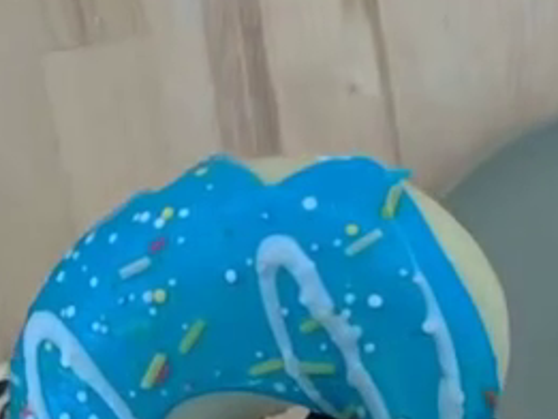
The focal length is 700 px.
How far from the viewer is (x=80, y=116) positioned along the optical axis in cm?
29.8

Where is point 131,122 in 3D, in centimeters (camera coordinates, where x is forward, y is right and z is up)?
(29.6, -6.1, 3.5)

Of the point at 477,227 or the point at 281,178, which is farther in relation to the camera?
the point at 477,227

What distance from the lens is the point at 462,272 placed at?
81 millimetres

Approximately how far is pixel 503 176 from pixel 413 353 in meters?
0.215

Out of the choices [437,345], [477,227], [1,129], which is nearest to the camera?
[437,345]

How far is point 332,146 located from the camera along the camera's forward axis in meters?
0.286

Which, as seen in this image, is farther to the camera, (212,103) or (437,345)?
(212,103)

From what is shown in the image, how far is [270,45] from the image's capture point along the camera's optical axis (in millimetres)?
287

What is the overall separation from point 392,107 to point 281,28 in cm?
5.5

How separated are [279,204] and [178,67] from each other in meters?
0.219

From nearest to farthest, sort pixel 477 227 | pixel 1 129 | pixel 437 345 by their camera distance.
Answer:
pixel 437 345 < pixel 477 227 < pixel 1 129

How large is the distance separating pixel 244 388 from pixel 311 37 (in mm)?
221

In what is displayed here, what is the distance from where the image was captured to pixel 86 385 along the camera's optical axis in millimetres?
90

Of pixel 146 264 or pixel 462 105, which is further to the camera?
pixel 462 105

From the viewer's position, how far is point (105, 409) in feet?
0.292

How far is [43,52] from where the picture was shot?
299 mm

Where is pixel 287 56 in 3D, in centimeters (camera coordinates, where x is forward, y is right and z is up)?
(28.7, 0.4, 6.1)

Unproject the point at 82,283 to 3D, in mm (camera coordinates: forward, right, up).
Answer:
(93, -26, -10)

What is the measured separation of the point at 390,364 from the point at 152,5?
24.5 cm

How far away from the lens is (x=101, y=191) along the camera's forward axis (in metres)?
0.299

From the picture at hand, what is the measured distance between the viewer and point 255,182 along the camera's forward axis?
0.292 feet

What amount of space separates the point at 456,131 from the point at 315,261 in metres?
0.215
